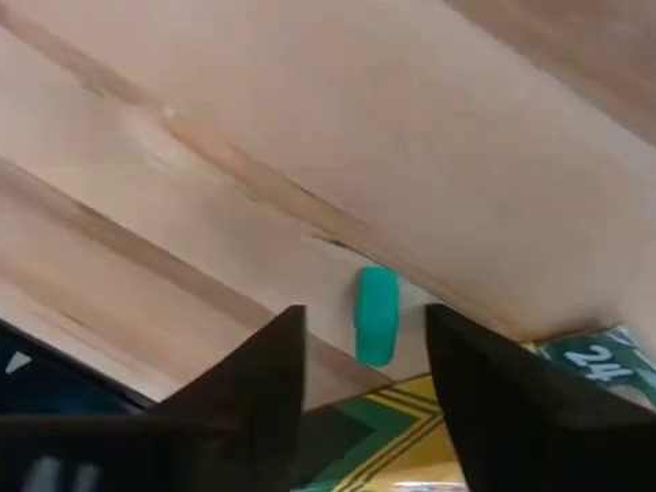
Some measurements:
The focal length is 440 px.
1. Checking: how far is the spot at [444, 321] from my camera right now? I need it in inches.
It's roughly 4 inches from the lens.
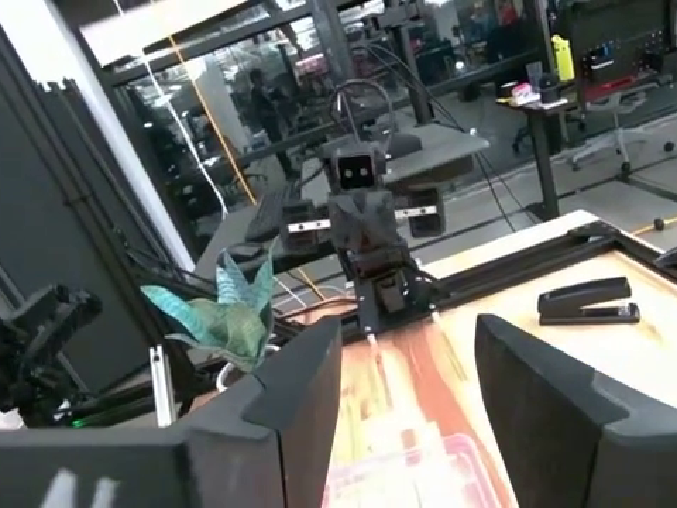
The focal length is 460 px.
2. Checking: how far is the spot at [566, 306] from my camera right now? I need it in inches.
It's roughly 22 inches from the lens.
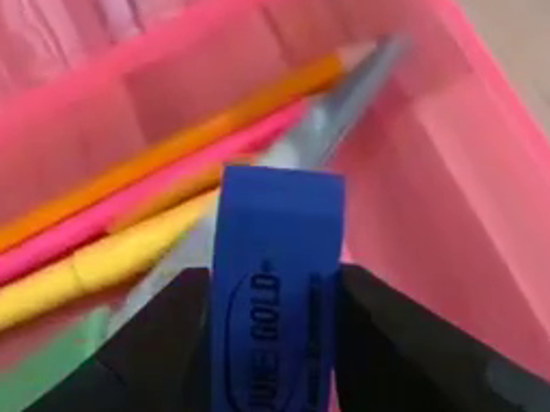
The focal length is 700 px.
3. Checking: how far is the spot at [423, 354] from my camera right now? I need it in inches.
It's roughly 3 inches from the lens.
